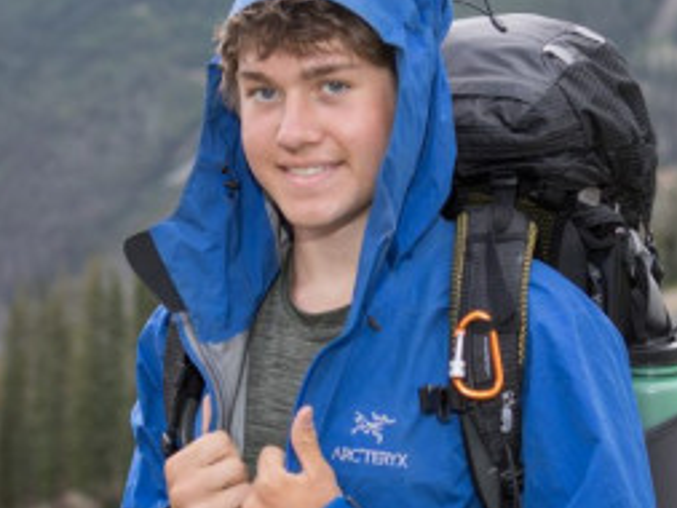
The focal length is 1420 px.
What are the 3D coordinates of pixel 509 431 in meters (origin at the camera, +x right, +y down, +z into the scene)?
(0.37, 0.38, 3.02)

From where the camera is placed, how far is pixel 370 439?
3.15 metres

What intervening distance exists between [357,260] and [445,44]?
65 centimetres

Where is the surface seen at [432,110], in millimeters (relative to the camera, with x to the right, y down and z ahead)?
(213, -325, 3202)

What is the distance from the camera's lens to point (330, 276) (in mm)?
3436

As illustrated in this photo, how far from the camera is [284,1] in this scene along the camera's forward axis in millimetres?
3161

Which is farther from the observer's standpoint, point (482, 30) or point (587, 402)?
point (482, 30)

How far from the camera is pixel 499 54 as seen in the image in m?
3.50

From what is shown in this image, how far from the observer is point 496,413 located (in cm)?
302

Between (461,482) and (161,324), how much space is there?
3.38ft

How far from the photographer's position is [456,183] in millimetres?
3460

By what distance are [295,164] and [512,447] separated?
81 cm

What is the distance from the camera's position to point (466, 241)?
316 centimetres

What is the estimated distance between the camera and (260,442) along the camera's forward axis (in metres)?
3.38

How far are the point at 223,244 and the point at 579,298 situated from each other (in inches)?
35.8

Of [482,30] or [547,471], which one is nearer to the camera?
[547,471]

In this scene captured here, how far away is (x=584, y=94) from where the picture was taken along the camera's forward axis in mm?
3457

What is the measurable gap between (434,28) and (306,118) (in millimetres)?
360

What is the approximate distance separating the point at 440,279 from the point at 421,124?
351 millimetres

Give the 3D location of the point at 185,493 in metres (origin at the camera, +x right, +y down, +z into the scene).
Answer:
(-0.34, 0.53, 3.18)
